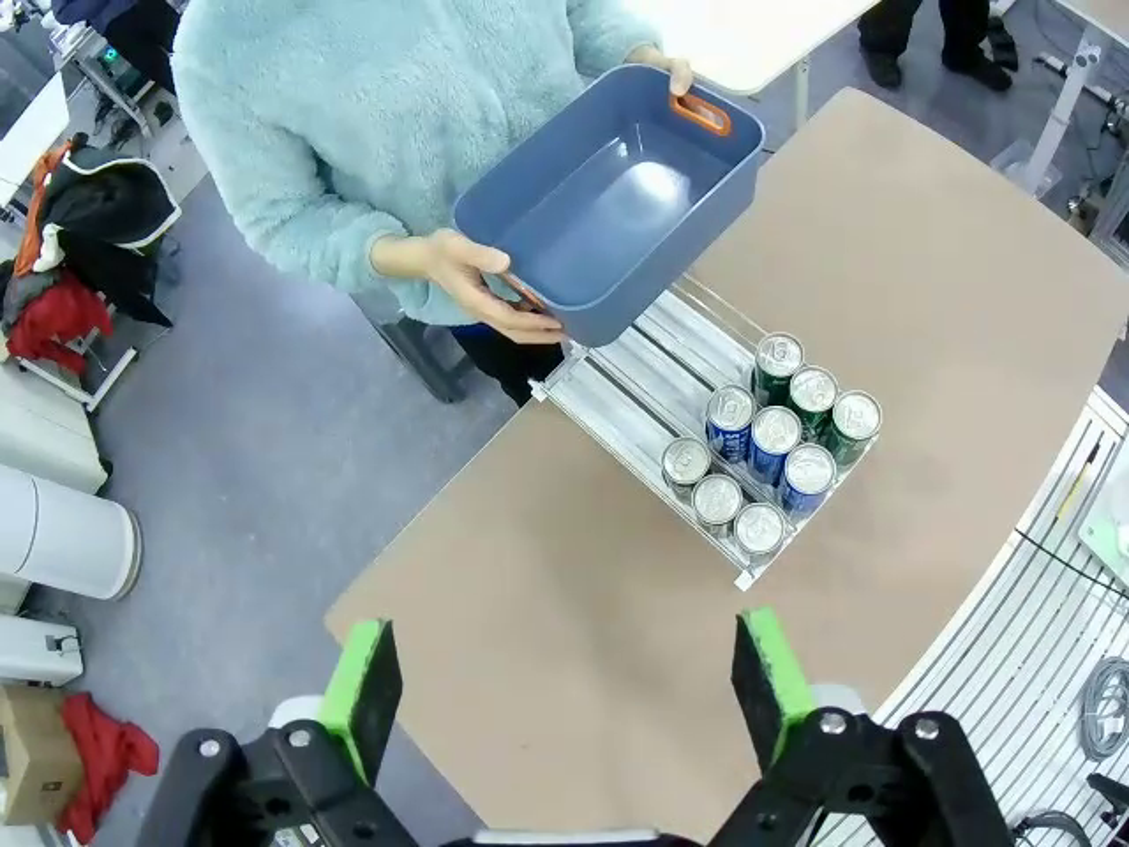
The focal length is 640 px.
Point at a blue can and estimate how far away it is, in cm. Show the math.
Pixel: (731, 406)
Endpoints: (705, 420), (751, 426)
Size in pixels = √((751 - 705)² + (426 - 420)²) = 46 px
Physical size ≈ 4.8 cm
Distance = focal length × physical size / size in pixels = 640 × 4.8 / 46 = 66.8 cm
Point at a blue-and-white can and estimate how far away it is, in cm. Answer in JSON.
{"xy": [808, 468], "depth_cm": 59.7}
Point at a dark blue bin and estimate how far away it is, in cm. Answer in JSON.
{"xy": [602, 207], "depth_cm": 64.2}
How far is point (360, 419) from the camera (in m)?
1.955
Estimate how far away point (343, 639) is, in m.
0.812
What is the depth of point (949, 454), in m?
0.693
